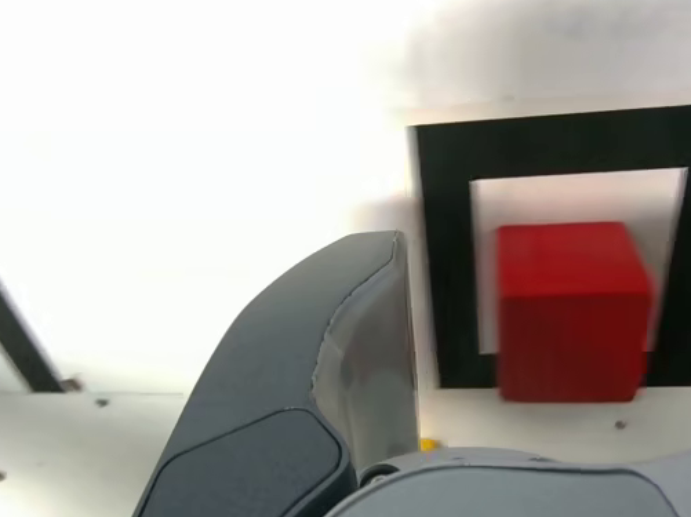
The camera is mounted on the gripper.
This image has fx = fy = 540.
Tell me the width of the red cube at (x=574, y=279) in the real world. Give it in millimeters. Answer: 39
